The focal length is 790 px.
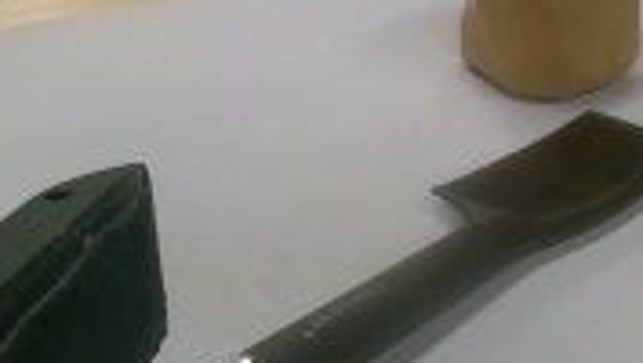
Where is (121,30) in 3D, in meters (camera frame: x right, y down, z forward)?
(-0.097, -0.076, 0.408)

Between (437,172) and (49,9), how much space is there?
29.8 cm

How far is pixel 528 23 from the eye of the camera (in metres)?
0.324

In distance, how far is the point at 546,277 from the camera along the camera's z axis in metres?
0.246

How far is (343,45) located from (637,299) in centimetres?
21.1

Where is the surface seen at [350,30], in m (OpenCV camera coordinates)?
(0.016, -0.079, 0.411)

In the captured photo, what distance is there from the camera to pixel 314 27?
41.4 cm

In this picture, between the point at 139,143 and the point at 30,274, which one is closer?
the point at 30,274

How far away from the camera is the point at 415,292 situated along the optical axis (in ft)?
0.713

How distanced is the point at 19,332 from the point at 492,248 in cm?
18.6

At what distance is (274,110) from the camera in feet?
1.114

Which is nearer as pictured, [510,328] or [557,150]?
[510,328]

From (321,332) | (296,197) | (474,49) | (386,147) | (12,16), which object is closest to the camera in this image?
(321,332)

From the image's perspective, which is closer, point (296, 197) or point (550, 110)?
point (296, 197)

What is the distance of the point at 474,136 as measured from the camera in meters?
0.321

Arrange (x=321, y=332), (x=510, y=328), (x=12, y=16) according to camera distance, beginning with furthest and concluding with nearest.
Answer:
(x=12, y=16) → (x=510, y=328) → (x=321, y=332)

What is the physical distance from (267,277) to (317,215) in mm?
35

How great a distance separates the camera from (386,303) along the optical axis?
211 mm

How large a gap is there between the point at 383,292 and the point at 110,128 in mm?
161

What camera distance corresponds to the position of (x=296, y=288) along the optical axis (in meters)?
0.246

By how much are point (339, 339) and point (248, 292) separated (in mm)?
53

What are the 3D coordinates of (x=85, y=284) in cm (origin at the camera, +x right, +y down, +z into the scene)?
(-2.3, 1.0, 8.2)

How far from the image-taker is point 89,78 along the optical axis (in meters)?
0.365
